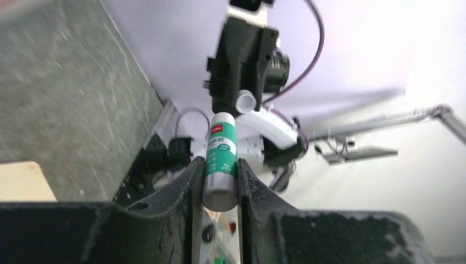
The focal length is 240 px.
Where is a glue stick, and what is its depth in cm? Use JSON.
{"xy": [221, 159], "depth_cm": 13.5}
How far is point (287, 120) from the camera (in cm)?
56.2
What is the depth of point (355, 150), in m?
0.86
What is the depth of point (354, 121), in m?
0.98
